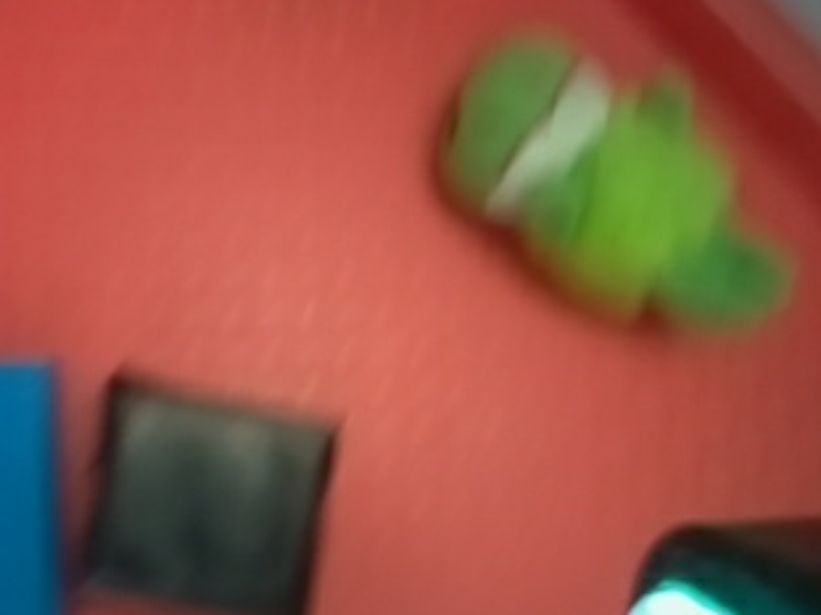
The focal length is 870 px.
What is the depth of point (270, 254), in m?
0.19
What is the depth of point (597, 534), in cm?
19.2
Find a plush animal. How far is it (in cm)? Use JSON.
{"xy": [605, 175], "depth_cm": 16.9}
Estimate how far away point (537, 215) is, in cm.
17.6
